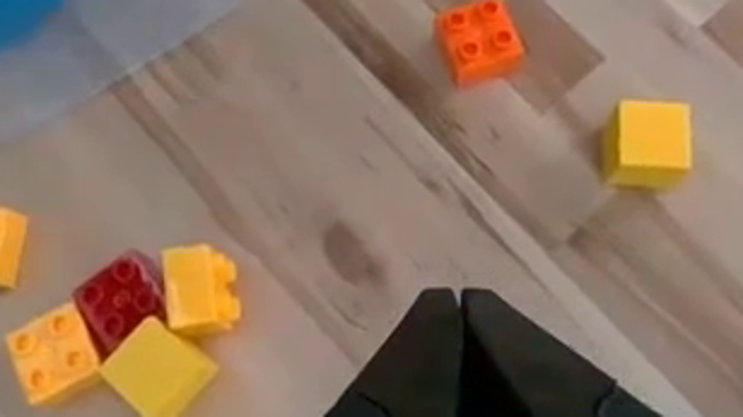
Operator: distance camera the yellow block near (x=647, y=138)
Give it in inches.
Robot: 12.9
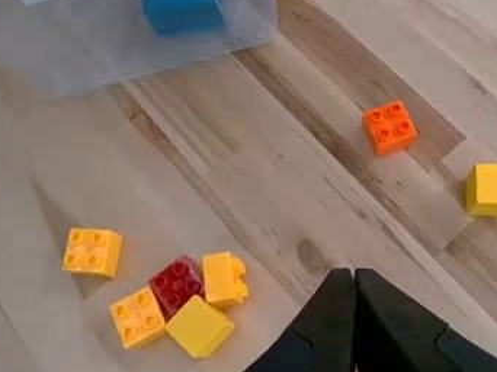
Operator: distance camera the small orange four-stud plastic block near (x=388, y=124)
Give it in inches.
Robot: 14.1
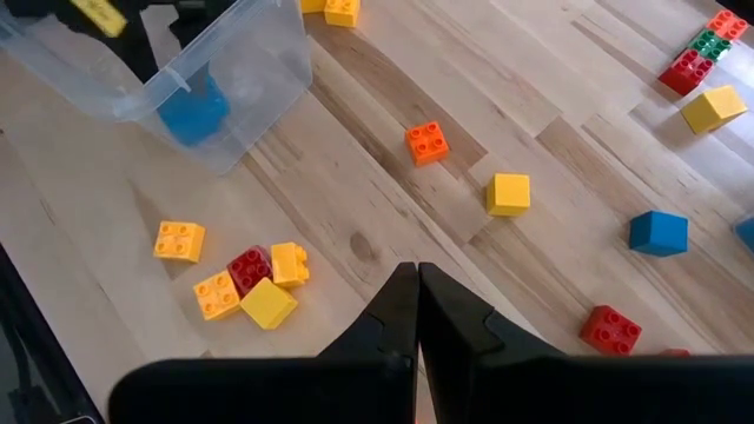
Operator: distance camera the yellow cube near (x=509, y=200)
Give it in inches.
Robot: 12.8
